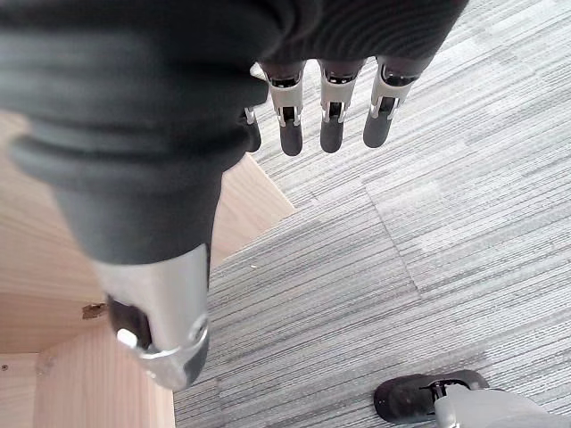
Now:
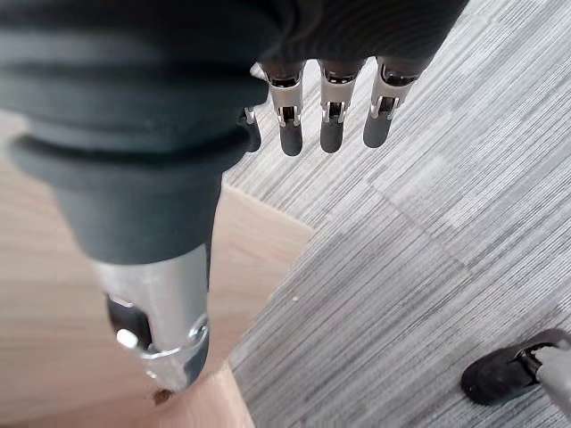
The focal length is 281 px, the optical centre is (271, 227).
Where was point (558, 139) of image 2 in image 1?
[548, 206]
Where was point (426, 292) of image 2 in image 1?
[375, 300]
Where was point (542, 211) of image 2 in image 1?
[506, 265]
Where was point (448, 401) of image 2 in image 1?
[355, 404]
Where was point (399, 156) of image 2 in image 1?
[400, 168]
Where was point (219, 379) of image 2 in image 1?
hidden
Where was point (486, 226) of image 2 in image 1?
[451, 261]
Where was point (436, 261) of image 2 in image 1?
[394, 276]
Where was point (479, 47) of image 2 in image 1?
[513, 94]
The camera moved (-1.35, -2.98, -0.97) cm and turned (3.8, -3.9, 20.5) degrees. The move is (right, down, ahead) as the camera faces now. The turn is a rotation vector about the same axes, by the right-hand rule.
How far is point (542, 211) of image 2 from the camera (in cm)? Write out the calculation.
Same point in image 1: (506, 265)
Lens distortion: small
Without the rotation = (506, 265) rotated by (-3.8, 3.9, -20.5) degrees = (542, 193)
Disparity in y = 193 − 211 = -18 px
Pixels from centre = 193 − 227 = -34 px
Depth = (focal length × move down − pixels from centre × move ahead) / disparity = (281 × (-2.98) − (-34) × (-0.97)) / (-18) = (-837.38 − 32.98) / (-18) = -870.36 / (-18) = 48.4 cm
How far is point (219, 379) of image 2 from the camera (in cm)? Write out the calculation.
Same point in image 1: hidden, so can't triangulate
Estimated depth ≈ 66.3 cm
